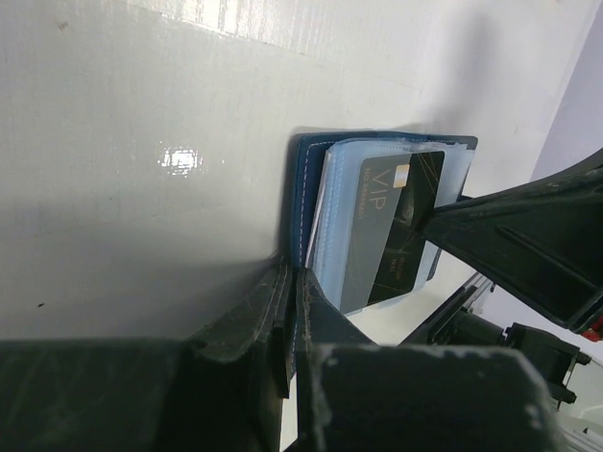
**Question:** camera to the spot at pixel (496,222) distance pls
(in mm)
**Answer:** approximately 182 mm

**Question:** Of the spot at pixel (115,84) and the spot at pixel (333,71), is the latter farther from the camera? (Y/N)
**Answer:** Y

**Question:** Can you tell how far the spot at pixel (305,248) is from the camera? (in mm)
**Answer:** approximately 143 mm

**Question:** is the spot at pixel (29,176) closer than 50 mm to the camera
(Y/N)
**Answer:** N

